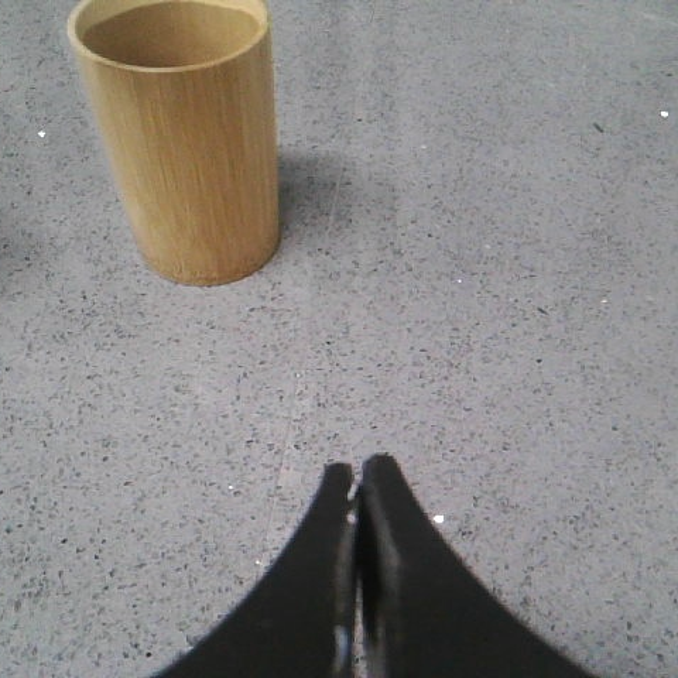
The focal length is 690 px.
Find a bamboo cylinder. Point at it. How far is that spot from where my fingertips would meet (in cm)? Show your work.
Where the fingertips would meet: at (376, 513), depth ≈ 11.7 cm
Bamboo cylinder: at (175, 71), depth ≈ 27.0 cm
Ahead = object depth - fingertip depth = 27.0 - 11.7 = 15.3 cm
Right of the fingertips ≈ -7.3 cm
Down from the fingertips ≈ -12.9 cm
Distance = √(ahead² + right² + down²) = √(15.3² + (-7.3)² + (-12.9)²) = 21.3 cm
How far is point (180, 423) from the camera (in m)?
0.32
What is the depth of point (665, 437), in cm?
33.0
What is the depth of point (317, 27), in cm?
53.3
